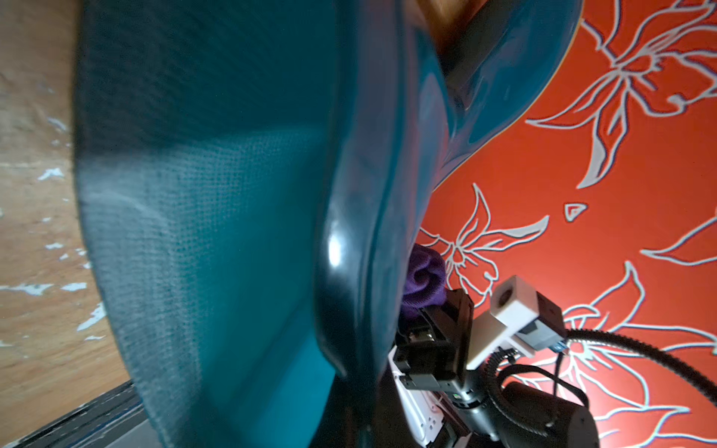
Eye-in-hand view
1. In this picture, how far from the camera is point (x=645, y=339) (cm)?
approx. 49.2 cm
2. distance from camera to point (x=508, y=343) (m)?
approx. 0.229 m
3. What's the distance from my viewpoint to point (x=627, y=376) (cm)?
approx. 51.5 cm
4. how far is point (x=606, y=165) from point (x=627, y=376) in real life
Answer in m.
approx. 0.409 m
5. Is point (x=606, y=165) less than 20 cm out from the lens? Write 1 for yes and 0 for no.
0
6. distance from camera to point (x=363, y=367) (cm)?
approx. 8.1 cm
